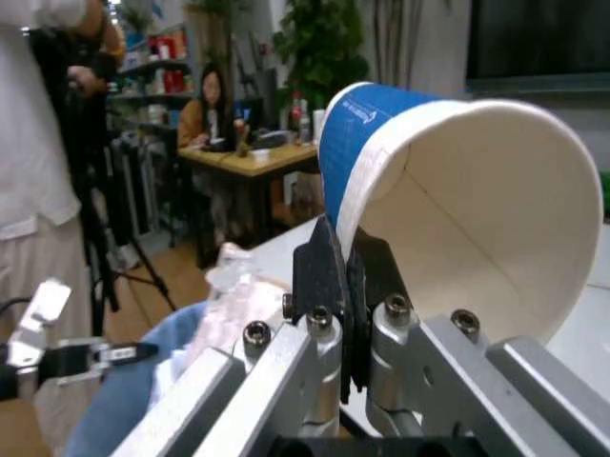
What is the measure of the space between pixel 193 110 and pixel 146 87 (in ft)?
3.787

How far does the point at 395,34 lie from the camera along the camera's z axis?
2.449m

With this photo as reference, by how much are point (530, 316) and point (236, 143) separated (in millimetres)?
1826

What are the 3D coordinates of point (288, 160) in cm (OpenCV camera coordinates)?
(-7.4, -30.1, 173.0)

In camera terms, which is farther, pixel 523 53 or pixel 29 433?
pixel 523 53

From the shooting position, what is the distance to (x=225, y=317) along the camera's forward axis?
40.6 centimetres

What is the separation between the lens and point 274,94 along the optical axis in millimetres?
3097

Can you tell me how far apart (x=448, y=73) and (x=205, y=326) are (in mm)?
2607

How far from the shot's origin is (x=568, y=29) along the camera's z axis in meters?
1.768

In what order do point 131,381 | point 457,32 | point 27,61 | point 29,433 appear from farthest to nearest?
1. point 457,32
2. point 29,433
3. point 27,61
4. point 131,381

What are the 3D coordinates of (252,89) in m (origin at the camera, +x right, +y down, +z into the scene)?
(-0.548, -1.193, 3.418)

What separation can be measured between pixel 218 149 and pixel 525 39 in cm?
205.4

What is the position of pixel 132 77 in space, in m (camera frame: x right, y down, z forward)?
(-1.855, -1.271, 3.350)

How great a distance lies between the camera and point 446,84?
245.2 cm

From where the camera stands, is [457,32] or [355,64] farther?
[355,64]

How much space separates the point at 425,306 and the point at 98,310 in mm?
1241

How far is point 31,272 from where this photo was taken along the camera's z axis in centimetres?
87.5

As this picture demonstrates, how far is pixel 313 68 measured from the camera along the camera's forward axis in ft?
8.801

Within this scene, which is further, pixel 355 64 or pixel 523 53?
pixel 355 64

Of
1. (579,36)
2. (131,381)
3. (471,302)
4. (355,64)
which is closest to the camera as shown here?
(471,302)

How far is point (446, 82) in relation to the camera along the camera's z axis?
2450mm

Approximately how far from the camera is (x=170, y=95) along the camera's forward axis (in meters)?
2.754

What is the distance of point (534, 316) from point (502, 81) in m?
2.415
